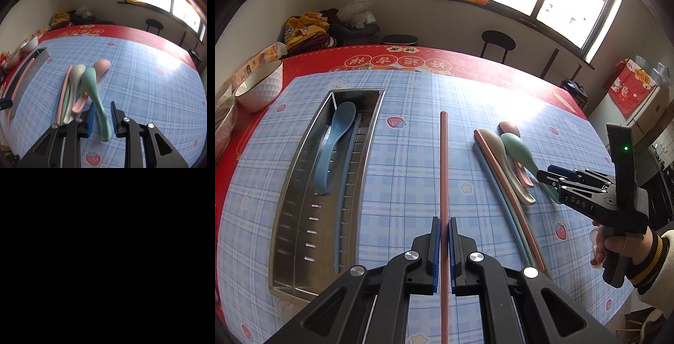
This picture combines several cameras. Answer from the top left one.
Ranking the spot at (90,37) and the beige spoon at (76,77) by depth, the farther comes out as the spot at (90,37).
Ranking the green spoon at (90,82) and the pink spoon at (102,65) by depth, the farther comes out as the pink spoon.
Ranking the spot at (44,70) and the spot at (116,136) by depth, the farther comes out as the spot at (44,70).
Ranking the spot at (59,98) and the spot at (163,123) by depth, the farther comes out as the spot at (59,98).
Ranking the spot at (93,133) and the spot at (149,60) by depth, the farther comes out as the spot at (149,60).
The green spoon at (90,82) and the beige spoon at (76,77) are 4 centimetres apart.
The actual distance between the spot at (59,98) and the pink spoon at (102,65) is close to 12 centimetres.
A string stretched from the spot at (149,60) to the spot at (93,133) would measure 24 centimetres.
